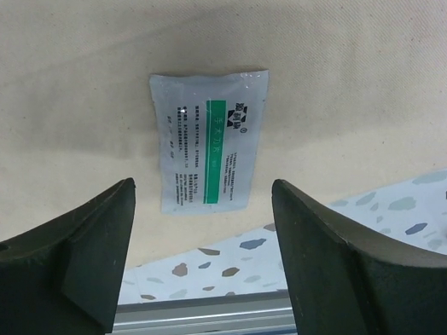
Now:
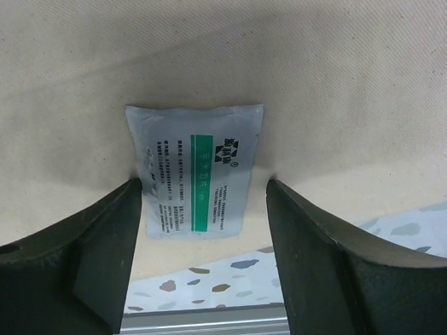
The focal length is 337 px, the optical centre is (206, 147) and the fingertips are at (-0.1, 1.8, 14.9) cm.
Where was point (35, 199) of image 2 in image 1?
[64, 170]
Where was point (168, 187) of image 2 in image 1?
[185, 153]
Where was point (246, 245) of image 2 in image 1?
[254, 219]
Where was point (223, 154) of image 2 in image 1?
[234, 119]
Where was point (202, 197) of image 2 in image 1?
[215, 164]
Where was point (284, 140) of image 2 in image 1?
[287, 105]
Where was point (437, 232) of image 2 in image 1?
[431, 206]
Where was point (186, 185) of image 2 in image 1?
[201, 152]
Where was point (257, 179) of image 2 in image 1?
[263, 145]
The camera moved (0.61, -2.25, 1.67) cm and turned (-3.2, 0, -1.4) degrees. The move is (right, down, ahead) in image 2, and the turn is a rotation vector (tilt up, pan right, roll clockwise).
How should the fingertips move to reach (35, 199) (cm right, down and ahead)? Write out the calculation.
Match in image 1: (64, 170)
Lens distortion: small
Corrected for the turn = (64, 170) rotated by (3.2, 0, 1.4) degrees = (64, 148)
Disparity in y = 148 - 199 = -51 px
Pixels from centre = 148 - 147 = 1 px
Depth = (focal length * move down - pixels from centre * move ahead) / disparity = (337 * (-2.25) - 1 * 1.67) / (-51) = (-758.25 - 1.67) / (-51) = -759.92 / (-51) = 14.9 cm
Right of the camera = (x - centre x) * depth / focal length = (35 - 206) * 14.9 / 337 = -7.6 cm
Down from the camera = (y - centre y) * depth / focal length = (199 - 147) * 14.9 / 337 = 2.3 cm
Offset = (right, down, depth) - fingertips = (-7.6, 2.3, 14.9) - (-0.1, 1.8, 14.9) = (-7.5, 0.5, 0.0) cm
Would the fingertips close on that exact spot? no
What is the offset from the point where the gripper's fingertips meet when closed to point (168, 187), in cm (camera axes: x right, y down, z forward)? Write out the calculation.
Match in image 1: (185, 153)
Lens distortion: small
Corrected for the turn = (185, 153) rotated by (3.2, 0, 1.4) degrees = (185, 134)
Disparity in y = 134 - 187 = -53 px
Pixels from centre = 134 - 147 = -13 px
Depth = (focal length * move down - pixels from centre * move ahead) / disparity = (337 * (-2.25) - (-13) * 1.67) / (-53) = (-758.25 - (-21.71)) / (-53) = -736.54 / (-53) = 13.9 cm
Right of the camera = (x - centre x) * depth / focal length = (168 - 206) * 13.9 / 337 = -1.6 cm
Down from the camera = (y - centre y) * depth / focal length = (187 - 147) * 13.9 / 337 = 1.6 cm
Offset = (right, down, depth) - fingertips = (-1.6, 1.6, 13.9) - (-0.1, 1.8, 14.9) = (-1.5, -0.2, -1.0) cm
Would the fingertips close on that exact spot? yes
